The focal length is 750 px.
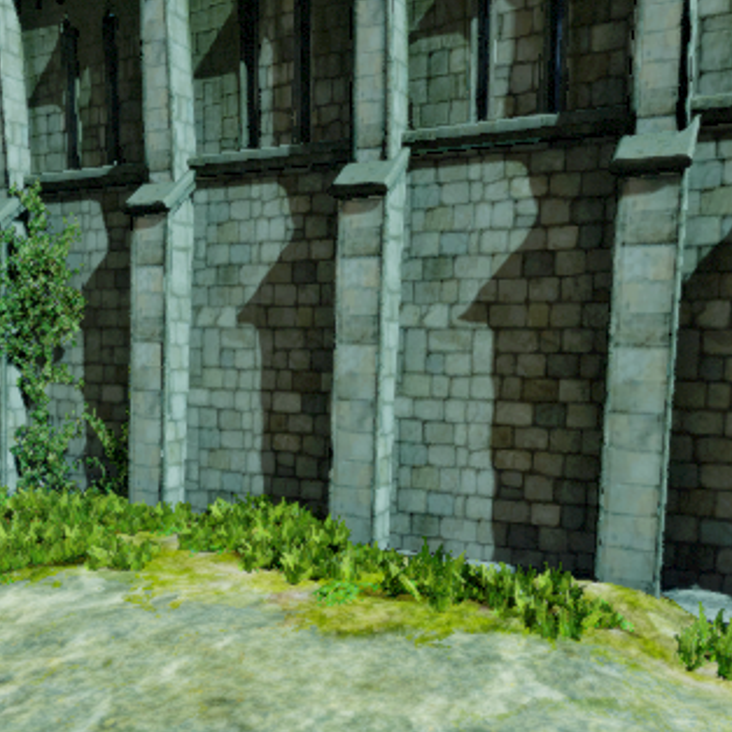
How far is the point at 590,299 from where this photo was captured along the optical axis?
916 cm

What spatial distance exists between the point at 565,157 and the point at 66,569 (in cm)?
778

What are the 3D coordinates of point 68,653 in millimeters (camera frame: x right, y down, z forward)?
(-2580, 2551, 6553)

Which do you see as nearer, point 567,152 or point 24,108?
point 567,152

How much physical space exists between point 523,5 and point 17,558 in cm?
904

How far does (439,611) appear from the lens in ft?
23.0

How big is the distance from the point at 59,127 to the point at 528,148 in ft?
27.8

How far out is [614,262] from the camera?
8.52 m

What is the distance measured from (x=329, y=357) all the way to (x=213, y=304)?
2.31 m

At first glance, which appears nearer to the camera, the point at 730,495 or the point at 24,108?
the point at 730,495

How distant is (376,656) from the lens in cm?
605

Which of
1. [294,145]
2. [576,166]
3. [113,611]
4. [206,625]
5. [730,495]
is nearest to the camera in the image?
[206,625]

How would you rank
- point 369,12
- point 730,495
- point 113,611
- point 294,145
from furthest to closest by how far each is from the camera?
point 294,145
point 369,12
point 730,495
point 113,611

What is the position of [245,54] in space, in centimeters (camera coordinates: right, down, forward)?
(-170, -454, 1200)

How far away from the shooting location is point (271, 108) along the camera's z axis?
11.8 m

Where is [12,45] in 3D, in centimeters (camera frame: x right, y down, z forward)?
(-591, -533, 1415)

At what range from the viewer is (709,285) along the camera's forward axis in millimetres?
8480

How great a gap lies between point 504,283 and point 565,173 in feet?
4.96

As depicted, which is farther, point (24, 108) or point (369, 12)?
point (24, 108)

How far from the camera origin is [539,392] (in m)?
9.37

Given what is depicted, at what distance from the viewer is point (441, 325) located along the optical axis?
10.1m

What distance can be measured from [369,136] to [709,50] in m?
4.28

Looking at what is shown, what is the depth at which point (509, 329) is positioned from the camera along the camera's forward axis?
9648 millimetres
